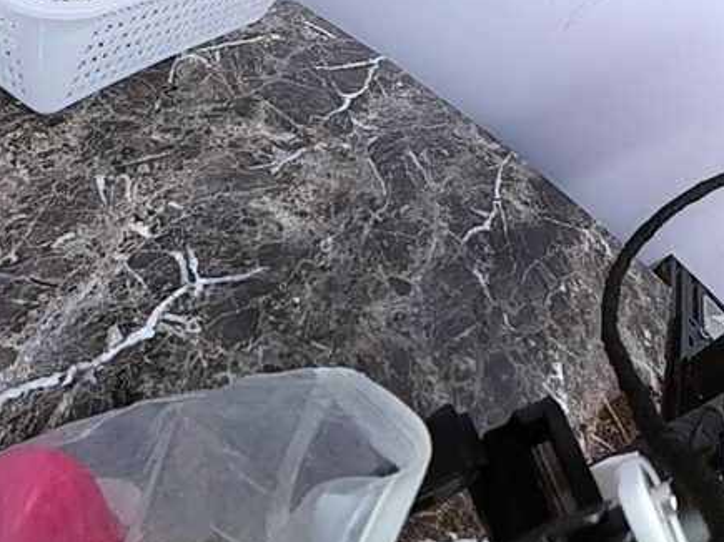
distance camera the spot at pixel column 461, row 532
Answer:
10.9 inches
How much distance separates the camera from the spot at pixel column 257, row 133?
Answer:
16.3 inches
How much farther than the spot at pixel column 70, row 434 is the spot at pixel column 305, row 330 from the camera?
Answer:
4.1 inches
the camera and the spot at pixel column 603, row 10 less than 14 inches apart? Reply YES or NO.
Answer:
NO
